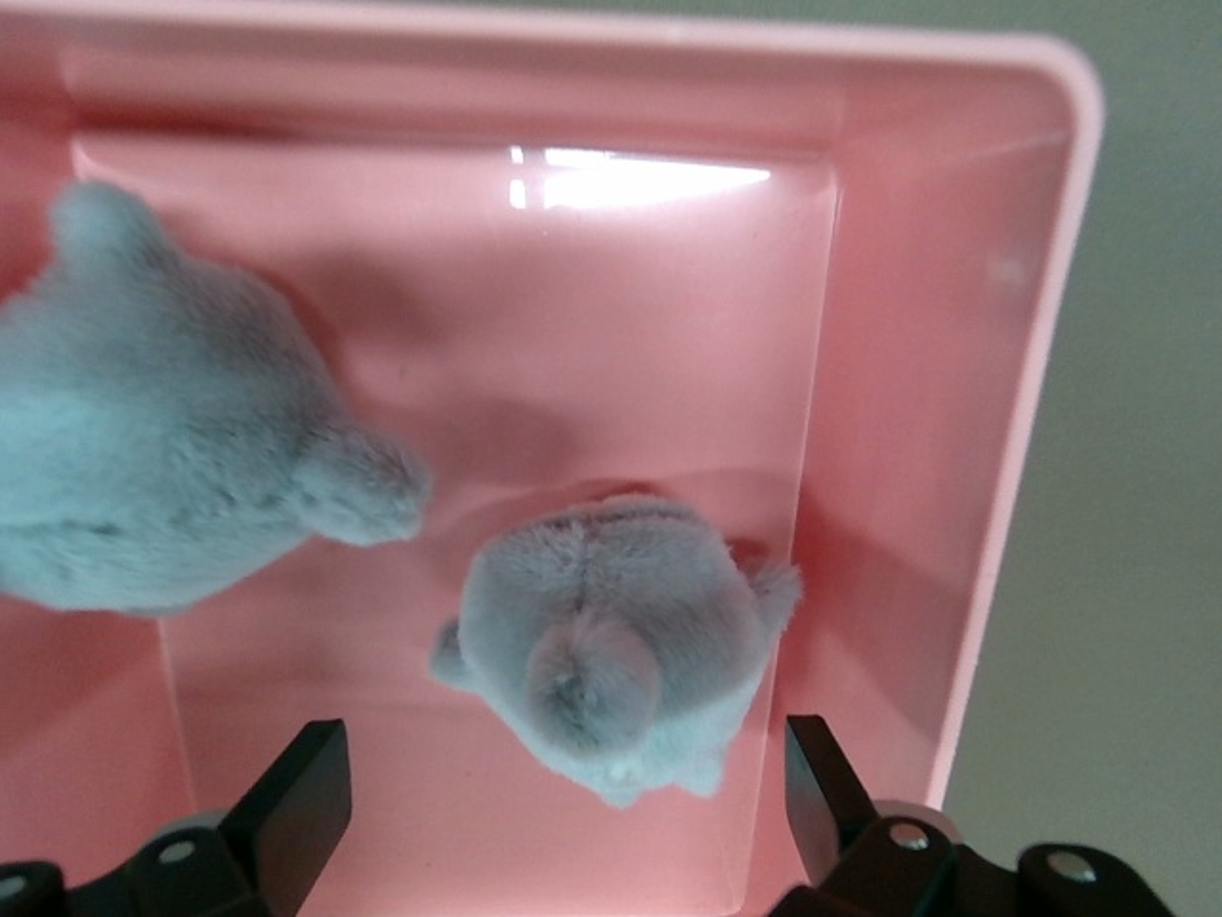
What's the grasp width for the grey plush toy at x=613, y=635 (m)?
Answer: 0.086m
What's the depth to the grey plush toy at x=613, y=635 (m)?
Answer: 0.172m
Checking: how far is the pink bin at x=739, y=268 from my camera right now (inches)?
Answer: 8.6in
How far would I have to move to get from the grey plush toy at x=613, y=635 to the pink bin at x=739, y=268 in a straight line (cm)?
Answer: 11.5cm
